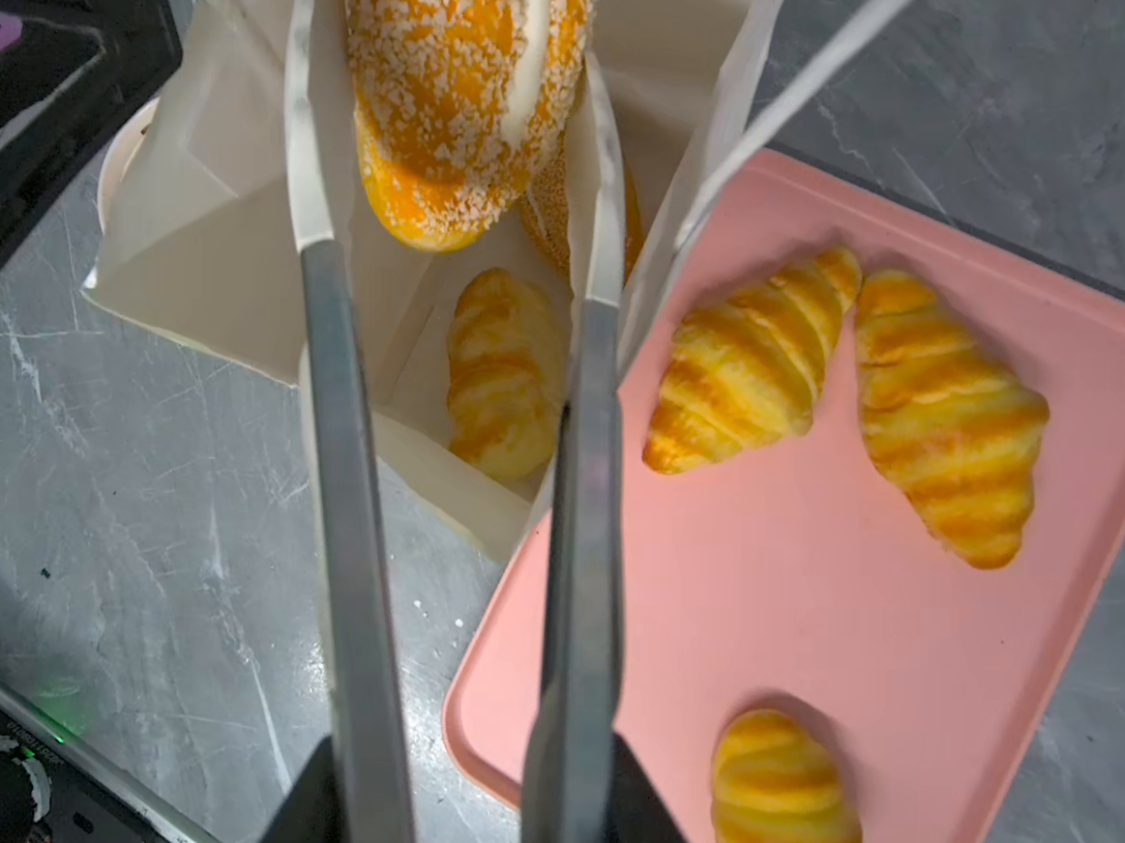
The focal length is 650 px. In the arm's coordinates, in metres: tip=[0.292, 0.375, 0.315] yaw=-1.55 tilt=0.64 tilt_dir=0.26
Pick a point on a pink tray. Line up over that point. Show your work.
Pink tray: pixel (802, 604)
Spot straight below the gripper: (460, 765)
Error right in the image: about 0.137 m
Error up in the image: about -0.019 m (as if seen from straight overhead; perspective puts the point's pixel above the landing spot)
Image right, in the arm's axes = (cos(yaw), sin(yaw)) = (cos(-1.55), sin(-1.55)) = (0.021, -1.000)
Image up, in the arm's axes = (-sin(yaw), cos(yaw)) = (1.000, 0.021)
Move = error right * image right + error up * image up = 0.137 * (0.021, -1.000) + (-0.019) * (1.000, 0.021) = (-0.016, -0.137) m
New position = tip + move = (0.292, 0.375) + (-0.016, -0.137) = (0.276, 0.238) m
Length of the move = sqrt((-0.016)^2 + (-0.137)^2) = 0.138 m
Already lined up (within 0.02 m)? 0.138 >= 0.02, so no
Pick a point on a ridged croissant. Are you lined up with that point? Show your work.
Ridged croissant: pixel (788, 834)
Spot straight below the gripper: (460, 765)
Error right in the image: about 0.111 m
Error up in the image: about -0.112 m
Image right, in the arm's axes = (cos(yaw), sin(yaw)) = (cos(-1.55), sin(-1.55)) = (0.021, -1.000)
Image up, in the arm's axes = (-sin(yaw), cos(yaw)) = (1.000, 0.021)
Move = error right * image right + error up * image up = 0.111 * (0.021, -1.000) + (-0.112) * (1.000, 0.021) = (-0.110, -0.113) m
New position = tip + move = (0.292, 0.375) + (-0.110, -0.113) = (0.182, 0.262) m
Length of the move = sqrt((-0.110)^2 + (-0.113)^2) = 0.158 m
Lined up (within 0.02 m)? 0.158 >= 0.02, so no
